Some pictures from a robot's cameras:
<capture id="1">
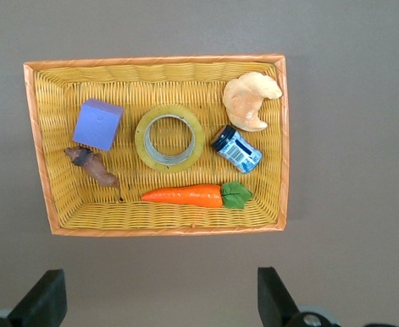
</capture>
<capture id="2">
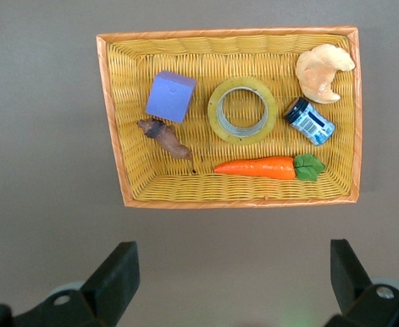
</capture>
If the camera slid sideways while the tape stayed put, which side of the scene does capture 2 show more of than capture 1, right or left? Left.
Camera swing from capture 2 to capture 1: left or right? Right.
